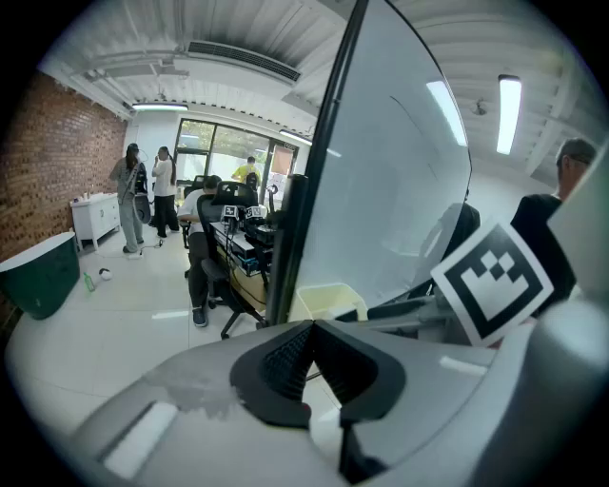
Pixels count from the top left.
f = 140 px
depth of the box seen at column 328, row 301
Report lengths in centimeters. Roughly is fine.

27 cm

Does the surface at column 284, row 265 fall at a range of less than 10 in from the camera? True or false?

True

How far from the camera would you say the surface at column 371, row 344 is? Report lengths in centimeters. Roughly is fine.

6 cm

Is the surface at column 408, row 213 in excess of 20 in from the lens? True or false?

False

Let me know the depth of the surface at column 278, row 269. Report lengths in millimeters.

201 mm

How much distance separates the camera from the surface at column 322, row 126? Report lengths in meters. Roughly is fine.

0.14 m

